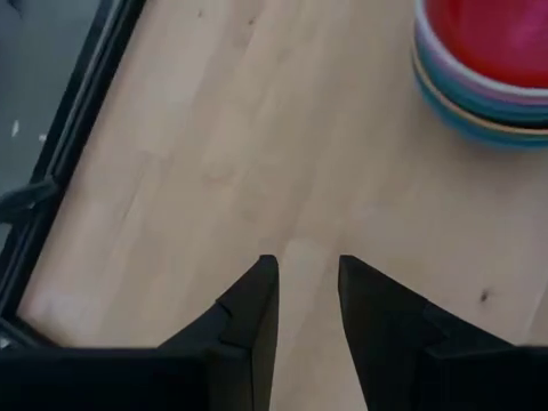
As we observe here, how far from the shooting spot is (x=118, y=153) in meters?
0.459

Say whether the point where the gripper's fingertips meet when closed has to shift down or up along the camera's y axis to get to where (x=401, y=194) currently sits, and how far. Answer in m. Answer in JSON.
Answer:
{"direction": "up", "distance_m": 0.030}

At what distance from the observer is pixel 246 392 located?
0.055 metres

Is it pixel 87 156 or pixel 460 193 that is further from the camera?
pixel 87 156

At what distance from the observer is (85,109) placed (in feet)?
1.546

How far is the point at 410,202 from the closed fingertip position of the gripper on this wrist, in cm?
25.7

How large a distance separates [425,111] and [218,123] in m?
0.217

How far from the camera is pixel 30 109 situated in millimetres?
1629

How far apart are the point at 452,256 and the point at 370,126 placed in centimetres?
14.3

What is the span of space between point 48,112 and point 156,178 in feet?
4.820

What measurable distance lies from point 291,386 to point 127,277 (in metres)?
0.221

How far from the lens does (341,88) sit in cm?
37.6

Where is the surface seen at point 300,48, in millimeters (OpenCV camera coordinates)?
(29, -169, 398)

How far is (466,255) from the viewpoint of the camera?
317 millimetres

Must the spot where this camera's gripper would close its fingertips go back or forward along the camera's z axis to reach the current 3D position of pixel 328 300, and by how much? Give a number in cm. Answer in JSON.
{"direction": "forward", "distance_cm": 24.1}

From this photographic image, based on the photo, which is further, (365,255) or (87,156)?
(87,156)

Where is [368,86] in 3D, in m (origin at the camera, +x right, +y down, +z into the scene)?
(0.094, -0.119, 0.368)

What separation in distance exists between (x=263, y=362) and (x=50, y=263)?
48.8 centimetres

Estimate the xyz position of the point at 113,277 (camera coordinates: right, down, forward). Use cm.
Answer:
(-18.8, 8.5, 43.5)

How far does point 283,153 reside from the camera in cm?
38.7

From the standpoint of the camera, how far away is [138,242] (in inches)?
16.92

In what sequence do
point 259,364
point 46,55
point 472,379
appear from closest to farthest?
point 472,379 < point 259,364 < point 46,55

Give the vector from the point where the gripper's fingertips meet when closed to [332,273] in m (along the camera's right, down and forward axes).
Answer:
(0.045, 0.045, 0.243)

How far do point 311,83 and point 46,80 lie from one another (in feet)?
5.468

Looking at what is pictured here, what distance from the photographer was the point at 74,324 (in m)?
0.443

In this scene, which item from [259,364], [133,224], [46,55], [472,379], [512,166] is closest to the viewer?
[472,379]
